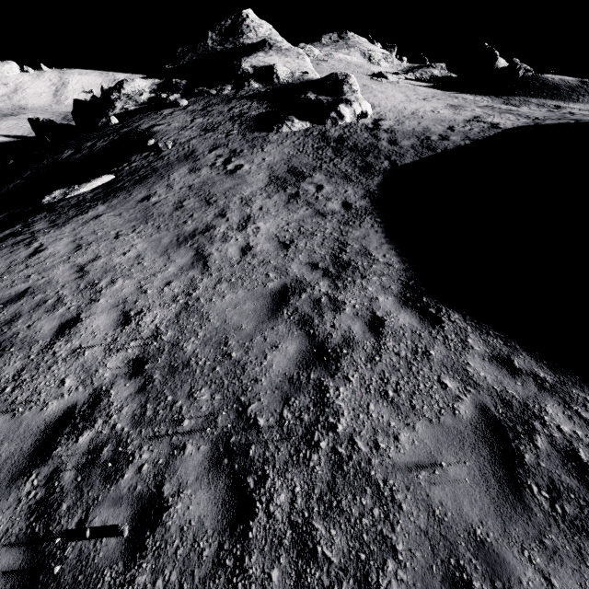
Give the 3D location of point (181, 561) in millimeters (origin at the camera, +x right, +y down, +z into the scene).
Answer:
(-1128, 2674, 2945)

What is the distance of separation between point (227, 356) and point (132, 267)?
13.7ft

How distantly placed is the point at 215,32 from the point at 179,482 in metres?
53.3

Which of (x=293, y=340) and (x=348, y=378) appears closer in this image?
(x=348, y=378)

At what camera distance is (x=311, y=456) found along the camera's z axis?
141 inches

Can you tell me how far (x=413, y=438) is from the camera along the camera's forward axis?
3.63m

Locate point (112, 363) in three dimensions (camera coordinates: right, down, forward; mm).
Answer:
(-3067, 1172, 4969)

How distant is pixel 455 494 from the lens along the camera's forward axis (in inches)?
124

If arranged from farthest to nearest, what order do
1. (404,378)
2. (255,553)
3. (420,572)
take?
(404,378)
(255,553)
(420,572)

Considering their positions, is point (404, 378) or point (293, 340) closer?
point (404, 378)

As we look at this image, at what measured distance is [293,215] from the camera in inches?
368

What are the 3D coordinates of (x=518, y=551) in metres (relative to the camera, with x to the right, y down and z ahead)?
(2.10, 2.41, 2.76)

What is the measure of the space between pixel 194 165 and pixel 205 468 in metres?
13.6

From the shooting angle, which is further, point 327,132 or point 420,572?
point 327,132

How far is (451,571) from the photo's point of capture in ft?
8.87

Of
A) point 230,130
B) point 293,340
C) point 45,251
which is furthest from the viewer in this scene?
point 230,130

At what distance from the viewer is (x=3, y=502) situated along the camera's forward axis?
345 centimetres

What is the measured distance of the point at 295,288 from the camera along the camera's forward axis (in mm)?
6285

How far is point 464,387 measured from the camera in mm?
4160

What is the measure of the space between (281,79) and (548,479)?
1276 inches

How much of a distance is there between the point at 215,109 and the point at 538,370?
25.6 metres

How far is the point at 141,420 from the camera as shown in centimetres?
418

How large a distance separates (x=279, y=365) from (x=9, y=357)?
184 inches
